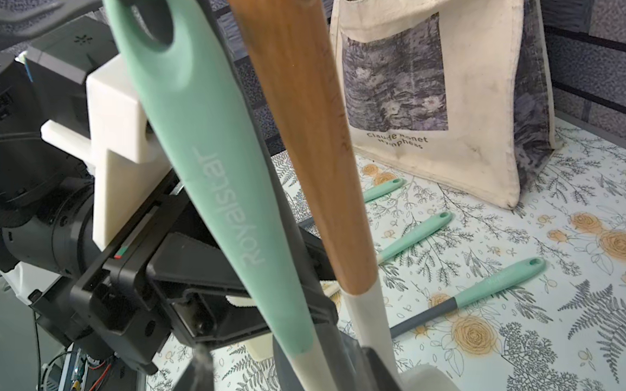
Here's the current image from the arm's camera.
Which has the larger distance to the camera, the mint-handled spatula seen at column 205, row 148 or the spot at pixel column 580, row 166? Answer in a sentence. Between the mint-handled spatula seen at column 205, row 148 and the spot at pixel column 580, row 166, the more distant from the lens is the spot at pixel column 580, row 166.
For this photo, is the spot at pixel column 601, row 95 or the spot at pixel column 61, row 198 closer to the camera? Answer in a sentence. Between the spot at pixel column 61, row 198 and the spot at pixel column 601, row 95, the nearer to the camera turns out to be the spot at pixel column 61, row 198.
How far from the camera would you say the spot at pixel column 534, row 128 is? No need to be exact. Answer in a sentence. The scene depth at the spot at pixel column 534, row 128 is 55 cm.
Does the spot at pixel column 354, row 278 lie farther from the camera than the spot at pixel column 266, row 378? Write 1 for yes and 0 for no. 0
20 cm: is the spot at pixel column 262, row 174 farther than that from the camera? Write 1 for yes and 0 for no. 0
